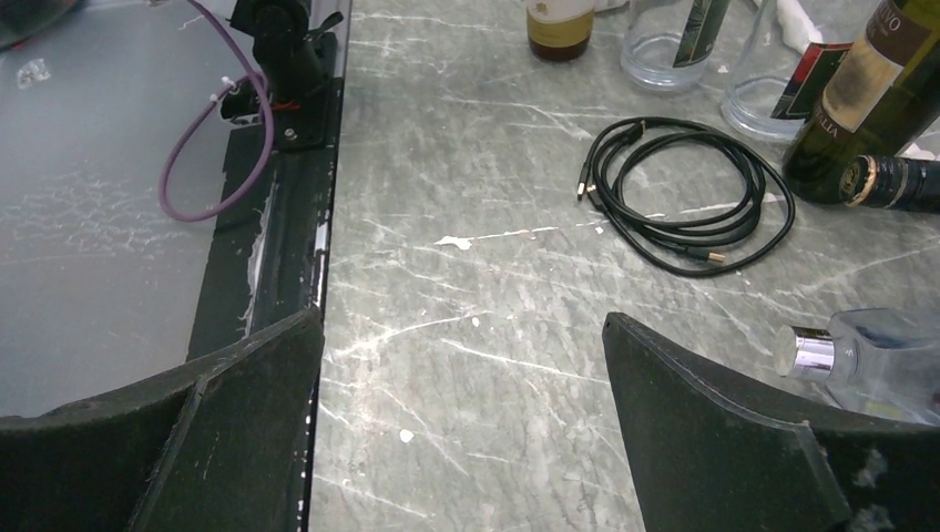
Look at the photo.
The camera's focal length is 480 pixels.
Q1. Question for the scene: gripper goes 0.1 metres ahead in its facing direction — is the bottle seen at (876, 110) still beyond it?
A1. Yes

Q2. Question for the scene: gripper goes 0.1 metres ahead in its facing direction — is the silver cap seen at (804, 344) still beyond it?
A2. No

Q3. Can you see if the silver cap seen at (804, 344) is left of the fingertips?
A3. No

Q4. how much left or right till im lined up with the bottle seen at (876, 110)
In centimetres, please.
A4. Something like 29 centimetres right.

